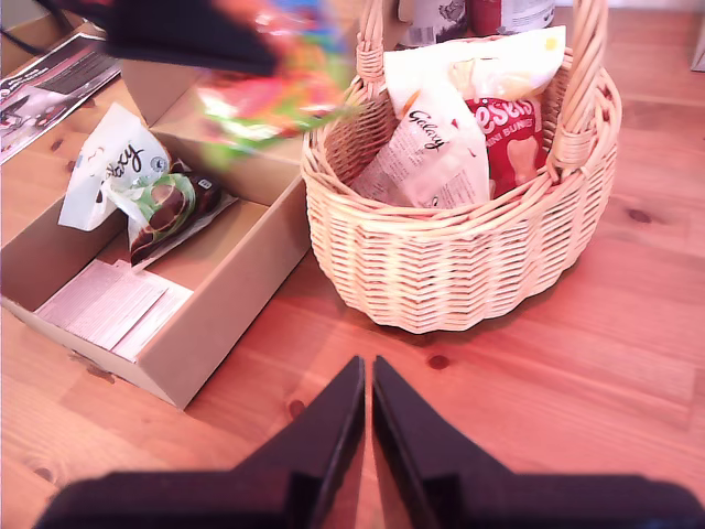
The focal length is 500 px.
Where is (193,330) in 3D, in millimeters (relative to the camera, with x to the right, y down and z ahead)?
(-114, 43, 344)

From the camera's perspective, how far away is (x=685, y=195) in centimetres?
40.6

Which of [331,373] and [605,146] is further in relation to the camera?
[331,373]

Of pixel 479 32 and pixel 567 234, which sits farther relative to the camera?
pixel 479 32

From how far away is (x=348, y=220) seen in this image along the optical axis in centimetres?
28.7

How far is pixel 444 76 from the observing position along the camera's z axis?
0.366 metres

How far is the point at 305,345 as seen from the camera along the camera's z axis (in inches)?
14.87

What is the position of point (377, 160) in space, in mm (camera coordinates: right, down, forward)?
(13, -80, 374)

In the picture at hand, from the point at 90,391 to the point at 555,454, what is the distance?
33.5cm

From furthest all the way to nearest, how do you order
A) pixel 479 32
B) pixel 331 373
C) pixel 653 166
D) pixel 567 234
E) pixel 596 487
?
pixel 479 32, pixel 653 166, pixel 331 373, pixel 567 234, pixel 596 487

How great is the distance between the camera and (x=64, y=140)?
2.093ft

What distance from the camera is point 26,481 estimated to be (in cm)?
34.5

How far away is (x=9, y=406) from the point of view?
1.273ft

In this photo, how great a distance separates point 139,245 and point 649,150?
0.461 metres

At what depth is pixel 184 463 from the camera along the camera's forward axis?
0.335m

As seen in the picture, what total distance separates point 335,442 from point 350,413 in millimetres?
11

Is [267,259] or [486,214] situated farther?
[267,259]

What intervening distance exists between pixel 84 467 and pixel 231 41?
296 mm

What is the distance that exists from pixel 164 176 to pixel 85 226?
3.13 inches

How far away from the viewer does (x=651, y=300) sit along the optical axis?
35.2 cm

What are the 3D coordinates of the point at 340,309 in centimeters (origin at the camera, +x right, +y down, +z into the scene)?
(-1.5, 3.3, 39.4)

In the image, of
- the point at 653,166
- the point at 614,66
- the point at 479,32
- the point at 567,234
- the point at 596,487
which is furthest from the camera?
the point at 479,32
